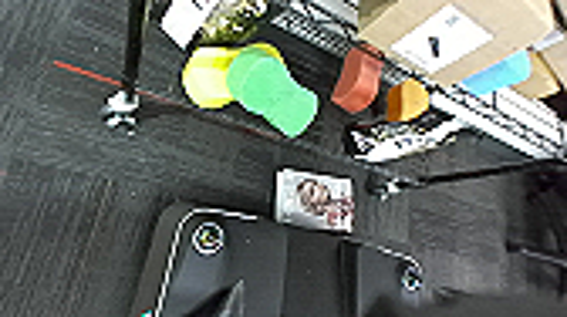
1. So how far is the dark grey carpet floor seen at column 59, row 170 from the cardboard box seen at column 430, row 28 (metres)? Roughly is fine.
approx. 0.79 metres
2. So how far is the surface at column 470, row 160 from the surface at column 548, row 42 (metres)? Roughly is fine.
approx. 1.14 metres
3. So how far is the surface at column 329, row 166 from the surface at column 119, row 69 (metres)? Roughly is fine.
approx. 0.71 metres
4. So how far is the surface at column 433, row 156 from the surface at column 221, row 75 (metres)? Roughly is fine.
approx. 1.09 metres
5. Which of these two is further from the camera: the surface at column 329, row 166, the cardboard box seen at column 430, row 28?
the surface at column 329, row 166
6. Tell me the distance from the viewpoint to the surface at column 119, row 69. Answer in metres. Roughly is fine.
approx. 0.79 metres
